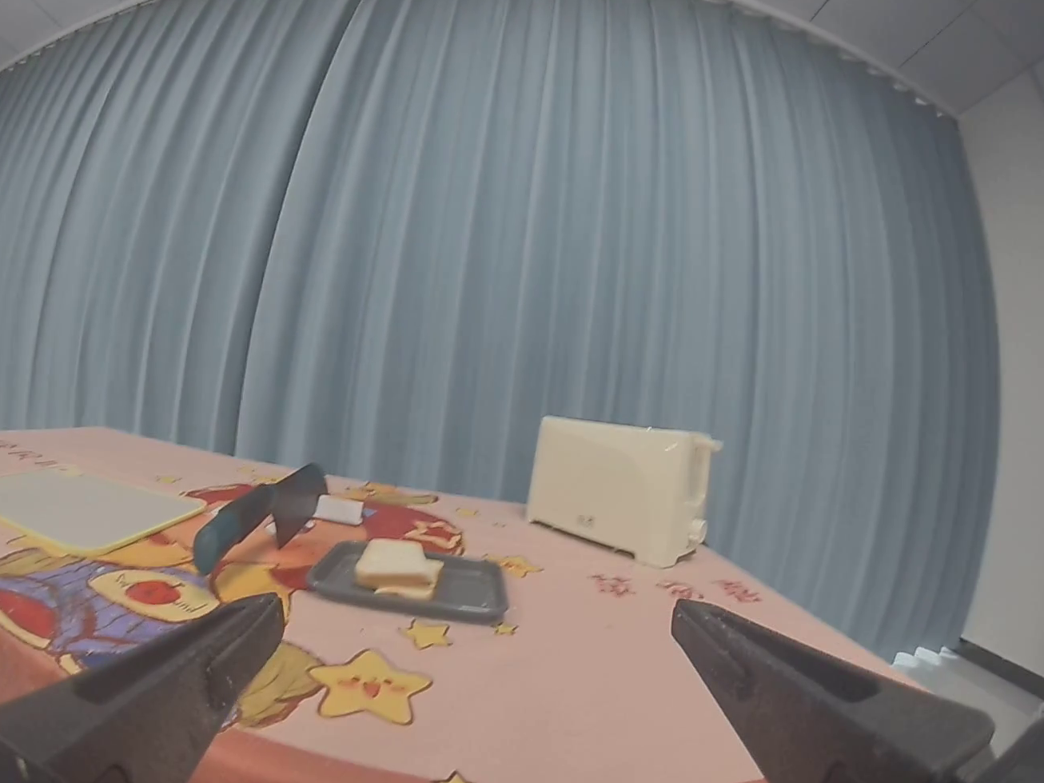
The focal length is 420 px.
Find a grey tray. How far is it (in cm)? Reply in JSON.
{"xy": [468, 593], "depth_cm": 32.1}
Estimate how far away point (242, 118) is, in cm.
122.4
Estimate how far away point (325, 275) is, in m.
1.196
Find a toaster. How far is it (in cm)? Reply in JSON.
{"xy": [622, 487], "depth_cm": 48.0}
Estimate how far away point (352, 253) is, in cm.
121.9
